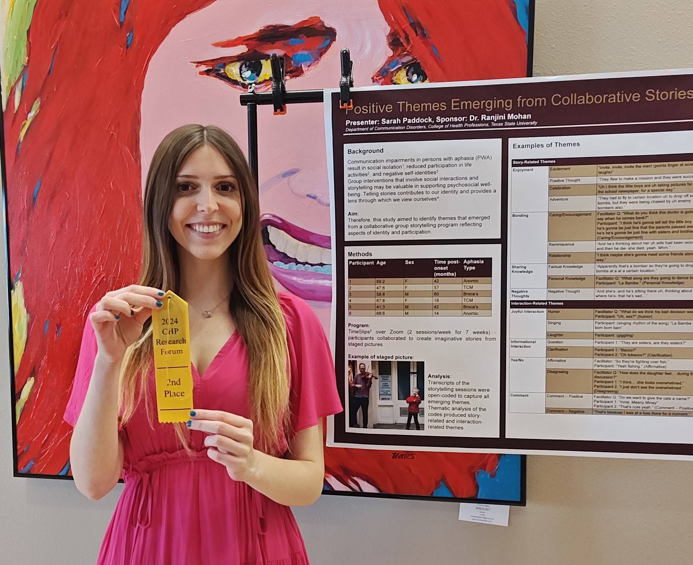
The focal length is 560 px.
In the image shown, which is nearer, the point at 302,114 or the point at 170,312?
the point at 170,312

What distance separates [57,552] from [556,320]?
133 centimetres

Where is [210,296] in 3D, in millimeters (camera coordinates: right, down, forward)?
(-251, 26, 1040)

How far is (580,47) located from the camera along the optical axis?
45.1 inches

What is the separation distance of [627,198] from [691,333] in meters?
0.27

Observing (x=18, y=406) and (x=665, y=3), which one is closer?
(x=665, y=3)

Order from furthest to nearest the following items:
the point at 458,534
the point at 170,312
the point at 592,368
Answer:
the point at 458,534, the point at 592,368, the point at 170,312

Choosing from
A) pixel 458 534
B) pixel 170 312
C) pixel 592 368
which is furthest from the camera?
pixel 458 534

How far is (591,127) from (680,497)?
0.80 metres

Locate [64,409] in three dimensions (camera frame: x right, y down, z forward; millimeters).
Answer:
(-675, 303, 1367)

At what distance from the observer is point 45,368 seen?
4.46 ft

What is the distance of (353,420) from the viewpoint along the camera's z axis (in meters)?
1.12

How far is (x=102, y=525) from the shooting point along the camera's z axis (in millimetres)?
1404

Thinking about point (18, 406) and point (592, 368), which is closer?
point (592, 368)

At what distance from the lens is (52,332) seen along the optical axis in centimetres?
135

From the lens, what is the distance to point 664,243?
1007mm

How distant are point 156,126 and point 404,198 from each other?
23.8 inches

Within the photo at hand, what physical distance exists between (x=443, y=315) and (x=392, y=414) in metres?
0.22

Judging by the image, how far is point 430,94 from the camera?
105 cm

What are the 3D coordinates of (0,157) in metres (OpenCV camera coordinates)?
(-0.84, -0.30, 1.37)

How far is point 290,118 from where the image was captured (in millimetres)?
1213

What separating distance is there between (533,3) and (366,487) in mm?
1075

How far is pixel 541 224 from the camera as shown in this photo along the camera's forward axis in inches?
40.9
